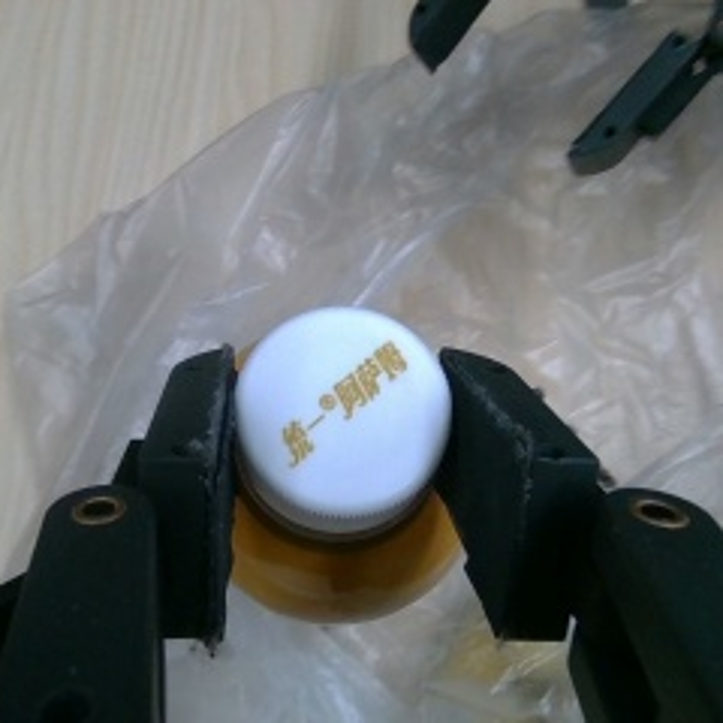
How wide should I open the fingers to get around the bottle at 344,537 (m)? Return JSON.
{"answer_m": 0.03}
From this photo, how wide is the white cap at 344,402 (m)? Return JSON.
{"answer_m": 0.03}
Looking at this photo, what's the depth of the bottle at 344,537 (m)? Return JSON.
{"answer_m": 0.10}
